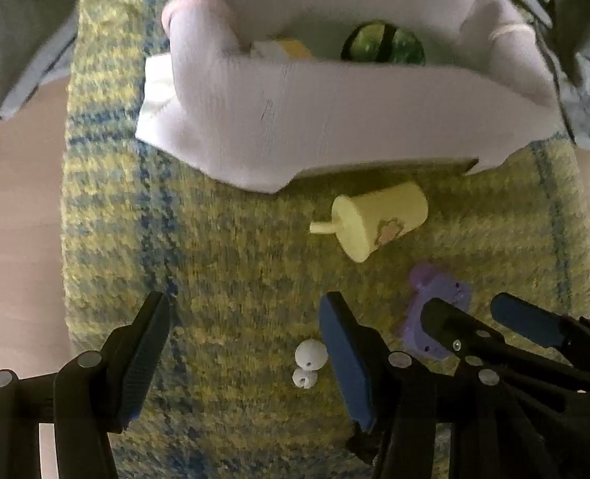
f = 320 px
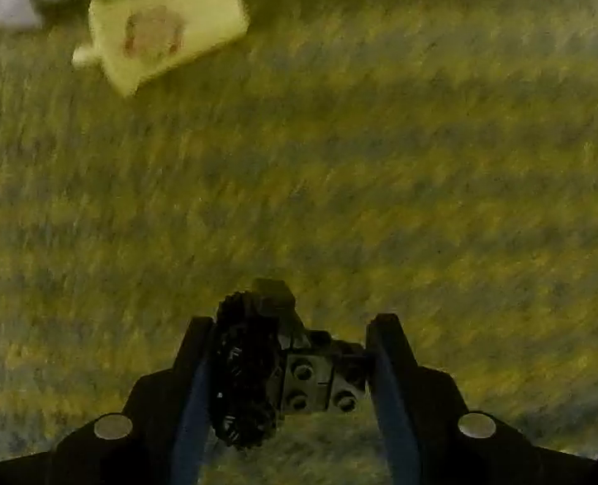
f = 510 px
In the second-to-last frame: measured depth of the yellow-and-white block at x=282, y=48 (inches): 7
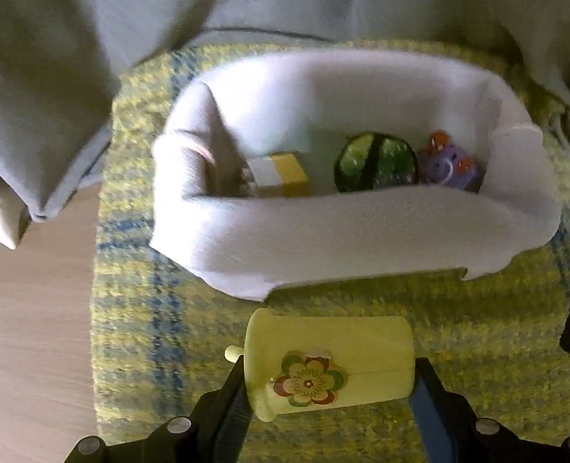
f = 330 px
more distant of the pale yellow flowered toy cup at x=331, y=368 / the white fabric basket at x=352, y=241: white fabric basket
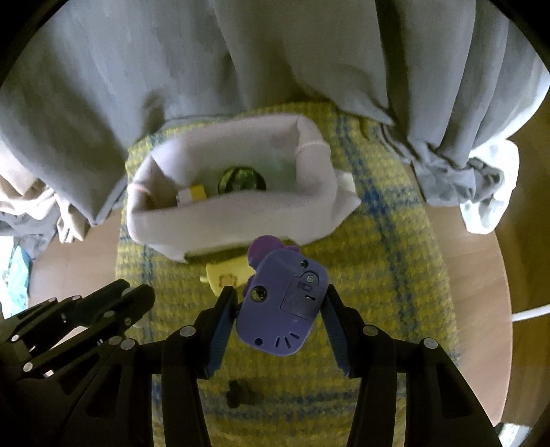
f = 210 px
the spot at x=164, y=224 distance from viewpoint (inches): 7
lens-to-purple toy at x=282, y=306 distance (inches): 4
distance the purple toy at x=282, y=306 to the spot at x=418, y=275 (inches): 9
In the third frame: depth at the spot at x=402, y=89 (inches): 9
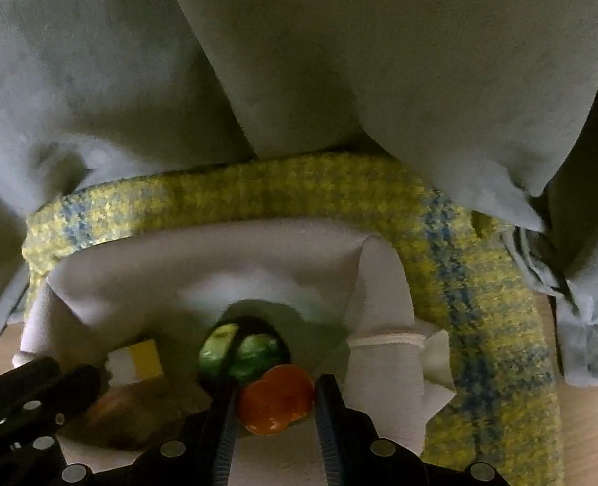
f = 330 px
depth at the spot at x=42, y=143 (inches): 6
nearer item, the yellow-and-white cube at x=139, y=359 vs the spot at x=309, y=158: yellow-and-white cube at x=139, y=359
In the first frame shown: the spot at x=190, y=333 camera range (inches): 8
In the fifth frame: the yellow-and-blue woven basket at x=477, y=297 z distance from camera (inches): 10
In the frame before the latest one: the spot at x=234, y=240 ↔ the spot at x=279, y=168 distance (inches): 5
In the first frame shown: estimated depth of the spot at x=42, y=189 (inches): 8
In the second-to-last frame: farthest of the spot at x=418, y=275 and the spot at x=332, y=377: spot at x=418, y=275
